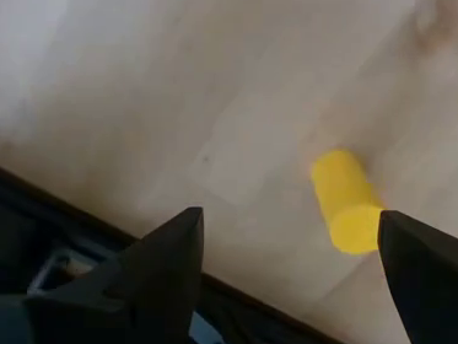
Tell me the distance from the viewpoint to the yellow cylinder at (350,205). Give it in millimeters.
It's roughly 195 mm from the lens.
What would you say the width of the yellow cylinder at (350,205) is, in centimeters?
Approximately 2.8 cm.
